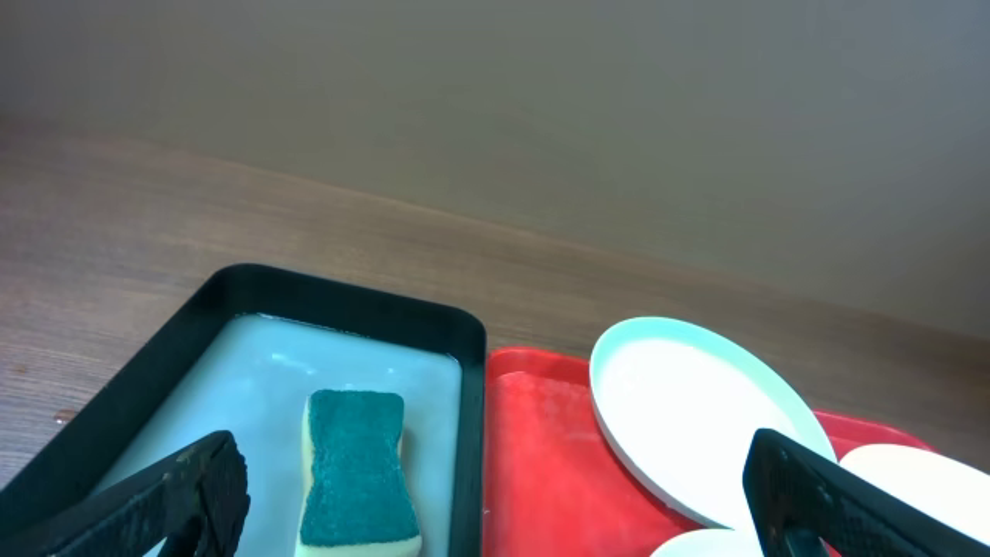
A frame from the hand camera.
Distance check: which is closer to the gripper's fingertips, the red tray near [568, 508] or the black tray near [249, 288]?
the red tray
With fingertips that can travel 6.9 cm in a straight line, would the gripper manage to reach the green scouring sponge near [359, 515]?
no
